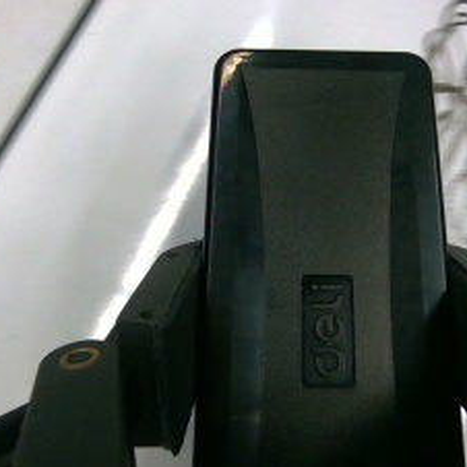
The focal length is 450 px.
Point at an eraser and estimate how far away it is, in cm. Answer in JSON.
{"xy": [321, 279], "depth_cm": 7.9}
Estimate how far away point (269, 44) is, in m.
0.137
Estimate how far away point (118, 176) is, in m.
0.127
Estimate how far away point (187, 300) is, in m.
0.074
